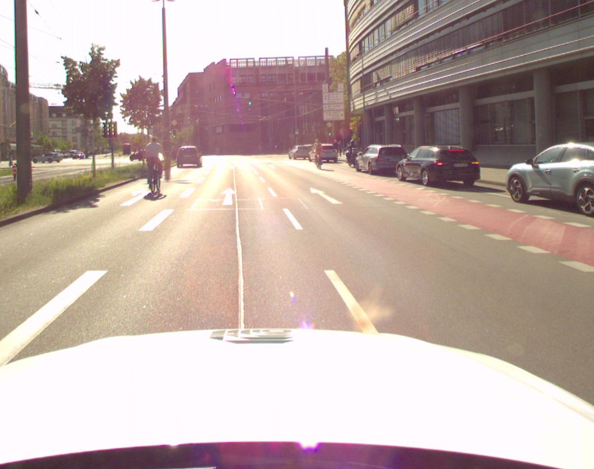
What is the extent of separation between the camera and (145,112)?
3100 centimetres

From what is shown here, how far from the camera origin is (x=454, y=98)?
29.9 metres

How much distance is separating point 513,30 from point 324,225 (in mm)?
18033

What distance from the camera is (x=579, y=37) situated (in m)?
18.6

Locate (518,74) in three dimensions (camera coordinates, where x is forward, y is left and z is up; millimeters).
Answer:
(23387, -10184, 7392)

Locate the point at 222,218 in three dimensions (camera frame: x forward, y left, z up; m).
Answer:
(10.59, 1.62, 0.35)

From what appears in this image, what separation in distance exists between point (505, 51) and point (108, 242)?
2104 cm

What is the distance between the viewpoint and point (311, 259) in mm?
6836

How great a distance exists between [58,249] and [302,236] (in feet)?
12.7

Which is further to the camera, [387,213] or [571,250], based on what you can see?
[387,213]

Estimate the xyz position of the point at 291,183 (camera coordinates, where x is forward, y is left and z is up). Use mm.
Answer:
(19893, 310, 2028)

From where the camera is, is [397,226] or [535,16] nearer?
[397,226]

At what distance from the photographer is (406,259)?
6.85 meters

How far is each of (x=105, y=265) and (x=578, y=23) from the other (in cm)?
1950

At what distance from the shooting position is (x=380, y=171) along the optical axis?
89.4 ft

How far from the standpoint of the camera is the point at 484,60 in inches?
958

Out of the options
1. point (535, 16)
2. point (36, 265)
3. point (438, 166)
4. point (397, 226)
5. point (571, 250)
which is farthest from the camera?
point (535, 16)

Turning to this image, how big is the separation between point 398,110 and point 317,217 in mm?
30527

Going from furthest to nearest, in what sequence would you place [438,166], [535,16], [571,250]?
1. [535,16]
2. [438,166]
3. [571,250]

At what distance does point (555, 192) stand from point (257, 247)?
7824mm

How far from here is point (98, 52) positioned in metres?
18.4

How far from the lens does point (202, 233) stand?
8.68m

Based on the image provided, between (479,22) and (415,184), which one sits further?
(479,22)
